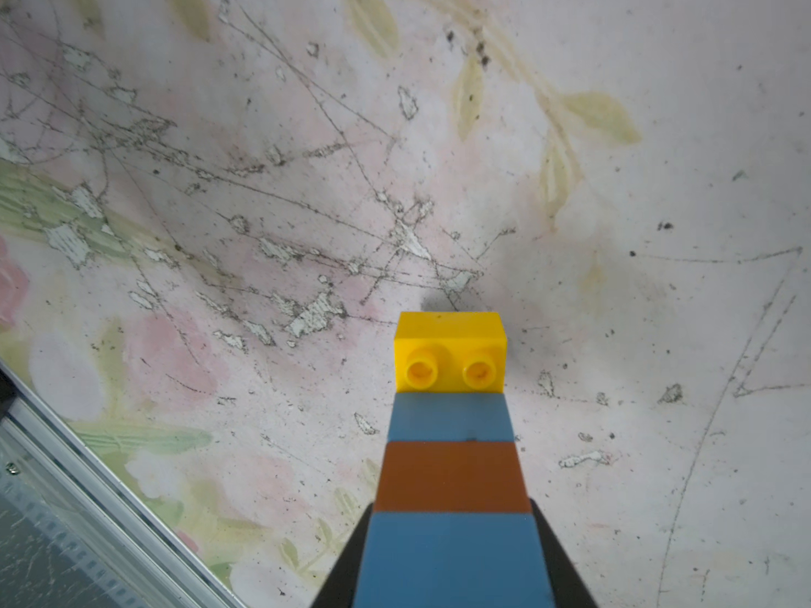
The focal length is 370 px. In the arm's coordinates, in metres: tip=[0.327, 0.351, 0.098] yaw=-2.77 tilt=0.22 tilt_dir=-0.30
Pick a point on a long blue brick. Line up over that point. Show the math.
Long blue brick: pixel (451, 572)
Where the gripper would land: (477, 370)
Offset right in the picture ≈ 0.006 m, after correcting for the viewing angle (in raw pixels, the point is left of the landing spot)
Offset up in the picture ≈ 0.017 m, after correcting for the viewing angle (in raw pixels, the point is below the landing spot)
Picture right, in the arm's axes = (cos(yaw), sin(yaw)) = (cos(-2.77), sin(-2.77)) = (-0.932, -0.363)
Picture up, in the arm's axes = (-sin(yaw), cos(yaw)) = (0.363, -0.932)
Move = offset right × picture right + offset up × picture up = 0.006 × (-0.932, -0.363) + 0.017 × (0.363, -0.932) = (0.001, -0.018) m
Target = tip + move = (0.327, 0.351) + (0.001, -0.018) = (0.328, 0.333) m
Distance to move = √(0.001² + (-0.018)²) = 0.018 m
Lined up to begin with (within 0.02 m)? 0.018 < 0.02, so yes
